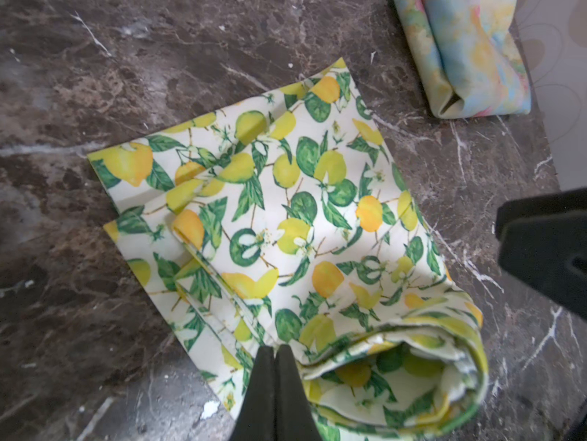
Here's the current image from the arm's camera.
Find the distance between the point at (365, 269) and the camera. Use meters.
0.171
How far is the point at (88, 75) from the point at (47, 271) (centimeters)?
9.5
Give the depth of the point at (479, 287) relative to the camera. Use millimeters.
285
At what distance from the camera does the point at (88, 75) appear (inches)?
4.8
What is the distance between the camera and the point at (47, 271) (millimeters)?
104
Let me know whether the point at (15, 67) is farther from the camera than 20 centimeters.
No
